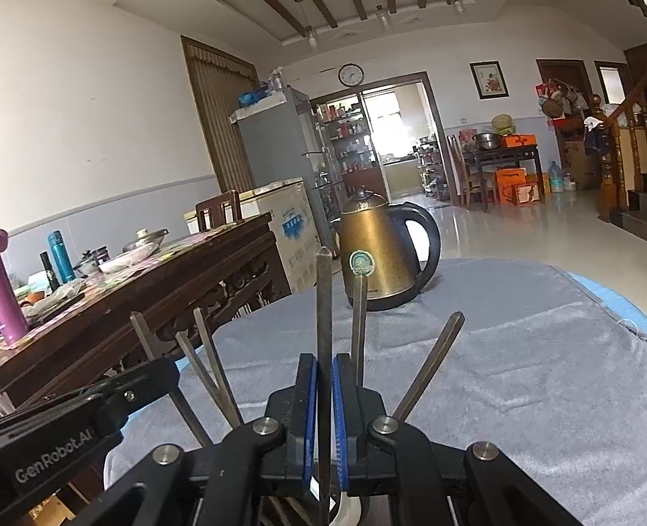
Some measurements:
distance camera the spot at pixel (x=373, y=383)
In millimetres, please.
414 mm or so.

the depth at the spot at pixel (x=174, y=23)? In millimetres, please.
I'd estimate 2104 mm.

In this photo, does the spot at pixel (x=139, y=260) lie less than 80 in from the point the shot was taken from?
yep

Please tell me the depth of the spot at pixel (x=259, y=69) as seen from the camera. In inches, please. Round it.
The depth is 154 in.

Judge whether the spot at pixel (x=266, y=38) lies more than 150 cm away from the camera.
yep

